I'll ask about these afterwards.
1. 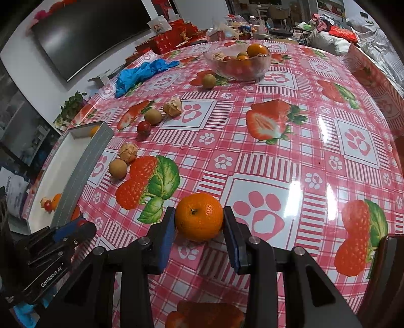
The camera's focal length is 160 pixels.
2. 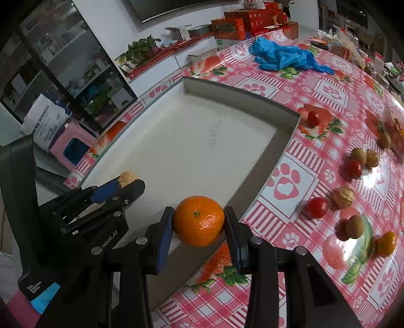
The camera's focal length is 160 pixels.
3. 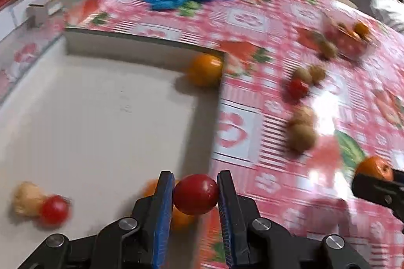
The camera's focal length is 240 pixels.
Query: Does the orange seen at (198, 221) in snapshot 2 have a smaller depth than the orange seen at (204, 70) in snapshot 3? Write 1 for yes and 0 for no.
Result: 1
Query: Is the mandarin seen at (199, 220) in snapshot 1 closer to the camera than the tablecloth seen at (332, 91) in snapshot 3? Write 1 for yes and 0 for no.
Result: 1
